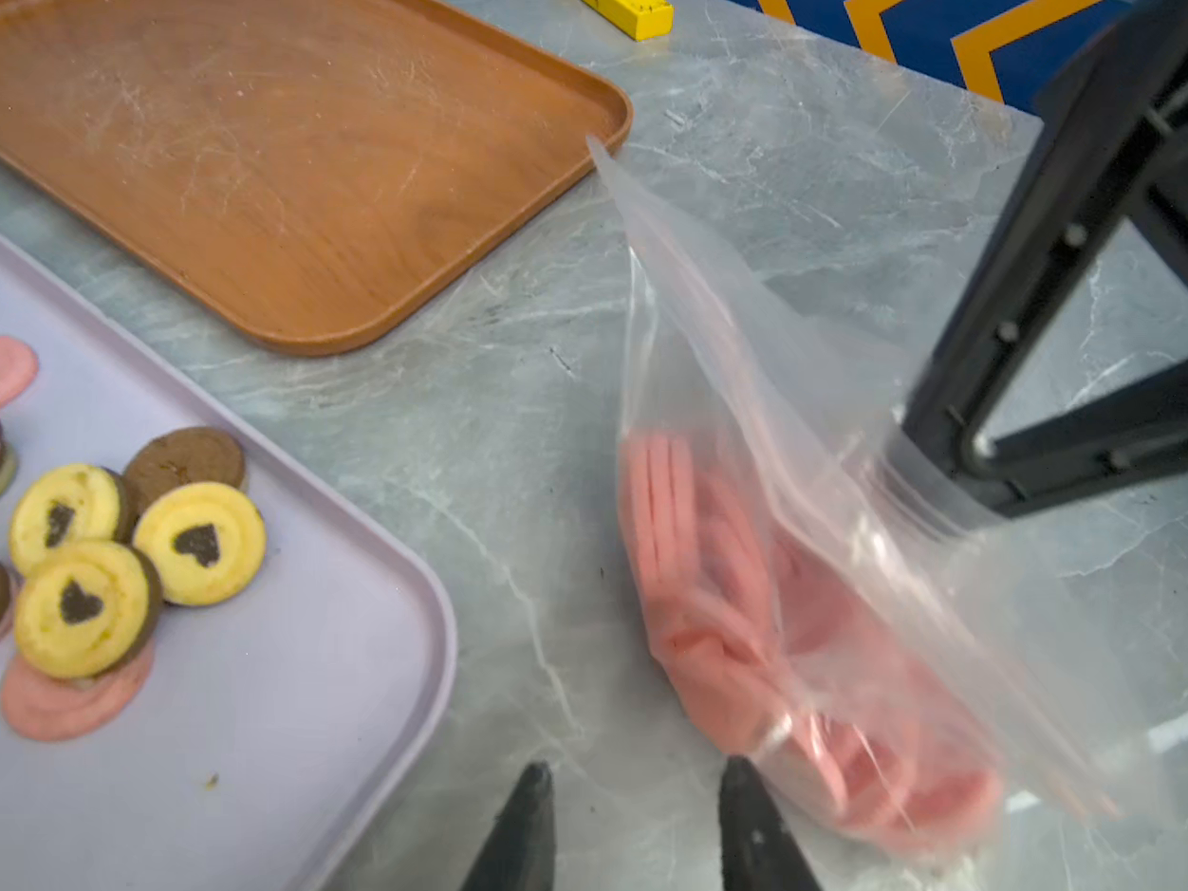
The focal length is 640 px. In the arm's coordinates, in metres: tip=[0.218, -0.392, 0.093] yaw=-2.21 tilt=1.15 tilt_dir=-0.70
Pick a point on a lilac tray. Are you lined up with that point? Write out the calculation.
Lilac tray: pixel (102, 879)
Going straight down, the gripper lands at: (600, 864)
Gap right in the image ≈ -0.109 m
Gap up in the image ≈ -0.004 m
Image right, in the arm's axes = (cos(yaw), sin(yaw)) = (cos(-2.21), sin(-2.21)) = (-0.597, -0.803)
Image up, in the arm's axes = (-sin(yaw), cos(yaw)) = (0.803, -0.597)
Move = gap right × image right + gap up × image up = -0.109 × (-0.597, -0.803) + (-0.004) × (0.803, -0.597) = (0.062, 0.090) m
New position = tip + move = (0.218, -0.392) + (0.062, 0.090) = (0.280, -0.302) m
Length of the move = √(0.062² + 0.090²) = 0.109 m
Lined up (within 0.02 m)? 0.109 ≥ 0.02, so no
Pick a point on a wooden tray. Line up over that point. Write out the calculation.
Wooden tray: pixel (291, 127)
Going straight down, the gripper lands at: (600, 864)
Gap right in the image ≈ -0.155 m
Gap up in the image ≈ 0.269 m
Image right, in the arm's axes = (cos(yaw), sin(yaw)) = (cos(-2.21), sin(-2.21)) = (-0.597, -0.803)
Image up, in the arm's axes = (-sin(yaw), cos(yaw)) = (0.803, -0.597)
Move = gap right × image right + gap up × image up = -0.155 × (-0.597, -0.803) + 0.269 × (0.803, -0.597) = (0.309, -0.036) m
New position = tip + move = (0.218, -0.392) + (0.309, -0.036) = (0.527, -0.428) m
Length of the move = √(0.309² + (-0.036)²) = 0.311 m
Lined up to begin with (within 0.02 m)? 0.311 ≥ 0.02, so no
